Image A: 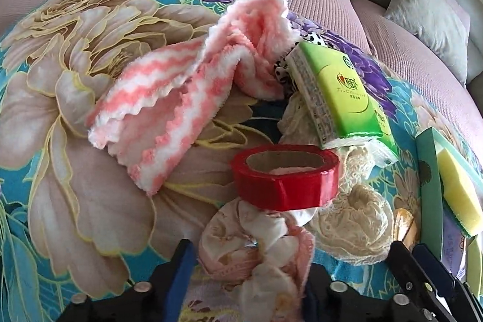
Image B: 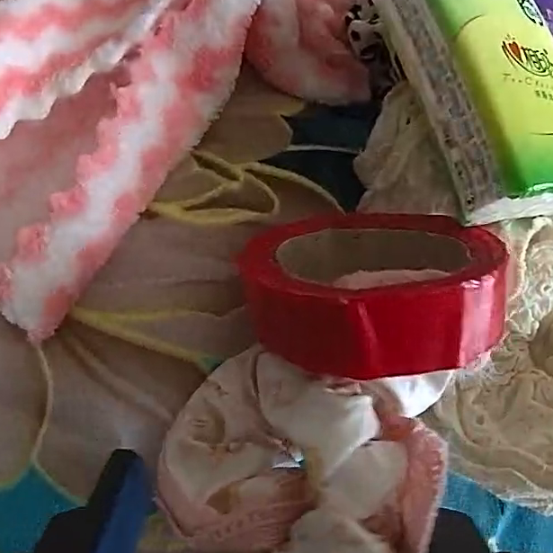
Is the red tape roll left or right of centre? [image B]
right

